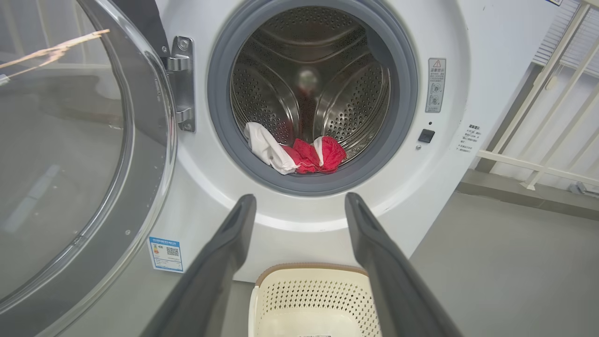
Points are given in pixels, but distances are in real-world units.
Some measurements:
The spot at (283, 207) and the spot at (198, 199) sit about one hundred sixty-six millimetres from each other.
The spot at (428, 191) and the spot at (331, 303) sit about three hundred fifty-five millimetres from each other.
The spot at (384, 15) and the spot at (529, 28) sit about two hundred one millimetres from each other.
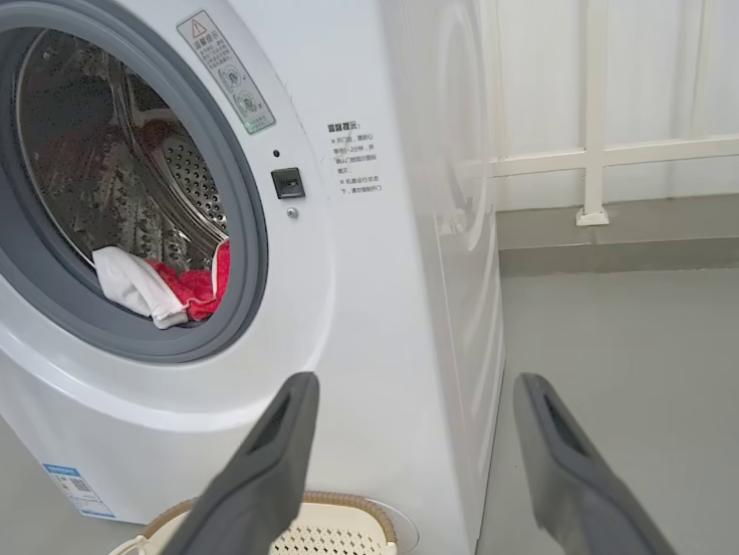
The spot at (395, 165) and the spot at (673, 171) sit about one thousand forty-five millimetres from each other.
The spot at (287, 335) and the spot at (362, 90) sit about two hundred thirty-three millimetres from each other.
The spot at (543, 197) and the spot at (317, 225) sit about nine hundred twenty-nine millimetres from each other.
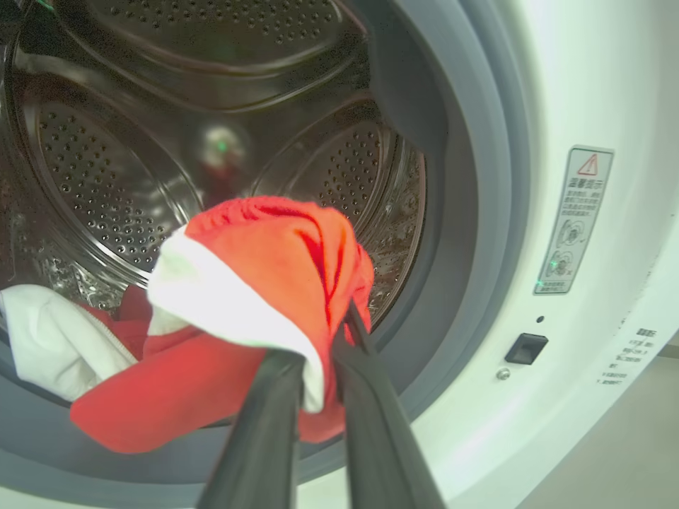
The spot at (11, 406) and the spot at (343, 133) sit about three hundred fifty-nine millimetres from each other.
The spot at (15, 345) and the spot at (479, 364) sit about two hundred eighty-six millimetres from each other.
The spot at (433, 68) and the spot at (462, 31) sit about eighteen millimetres from each other.
